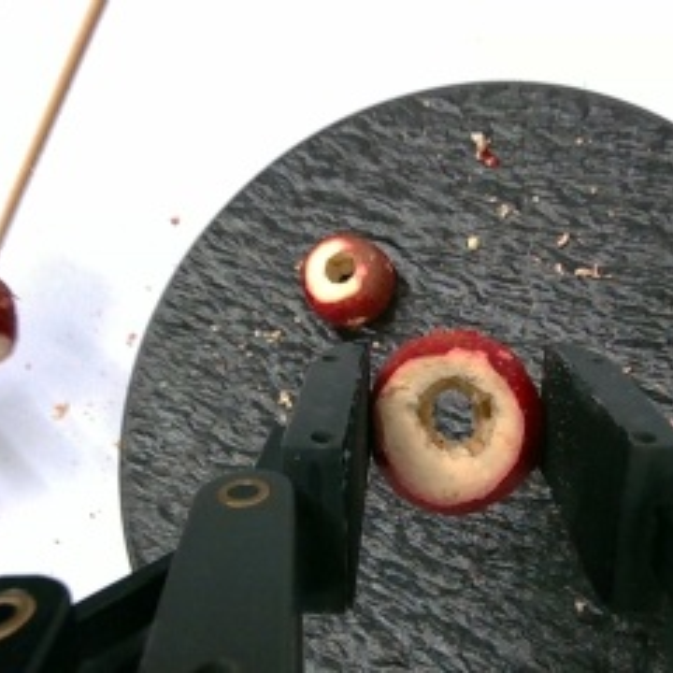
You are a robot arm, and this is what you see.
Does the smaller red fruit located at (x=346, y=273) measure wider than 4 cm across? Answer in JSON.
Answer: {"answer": false}
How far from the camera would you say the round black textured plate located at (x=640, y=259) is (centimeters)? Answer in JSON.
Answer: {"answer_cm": 17.2}
